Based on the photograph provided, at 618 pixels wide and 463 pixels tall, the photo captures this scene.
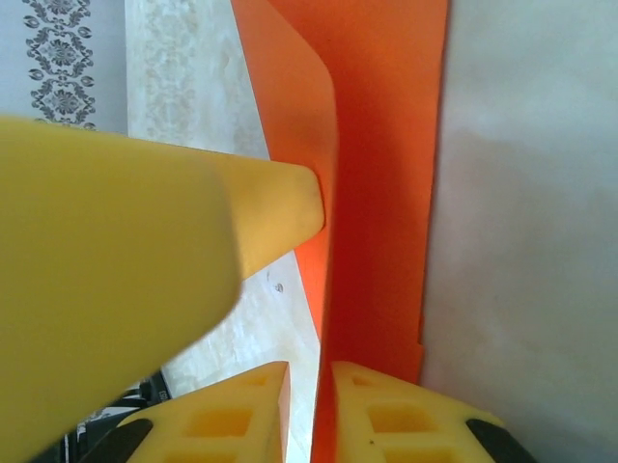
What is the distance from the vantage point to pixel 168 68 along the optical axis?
0.271 metres

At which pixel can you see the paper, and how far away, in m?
(386, 193), 0.086 m

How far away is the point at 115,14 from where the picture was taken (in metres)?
0.470

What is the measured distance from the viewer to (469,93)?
70 mm

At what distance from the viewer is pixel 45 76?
46.5cm

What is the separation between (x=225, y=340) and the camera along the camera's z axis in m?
0.198

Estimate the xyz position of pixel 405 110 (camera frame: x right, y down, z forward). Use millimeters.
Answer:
(20, -27, 81)

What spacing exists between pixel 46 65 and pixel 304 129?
0.509 m

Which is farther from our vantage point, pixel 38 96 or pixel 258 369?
pixel 38 96

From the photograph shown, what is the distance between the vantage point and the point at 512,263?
0.214 feet

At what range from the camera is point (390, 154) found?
0.278ft

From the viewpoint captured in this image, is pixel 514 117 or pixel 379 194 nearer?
pixel 514 117

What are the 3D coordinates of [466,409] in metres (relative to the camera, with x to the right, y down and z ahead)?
(0.028, 0.030, 0.066)

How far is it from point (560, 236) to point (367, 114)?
4.9cm

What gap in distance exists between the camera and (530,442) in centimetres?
6.4

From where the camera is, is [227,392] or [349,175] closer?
[227,392]

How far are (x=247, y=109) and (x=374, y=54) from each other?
0.081m

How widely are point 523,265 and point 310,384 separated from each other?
85 millimetres
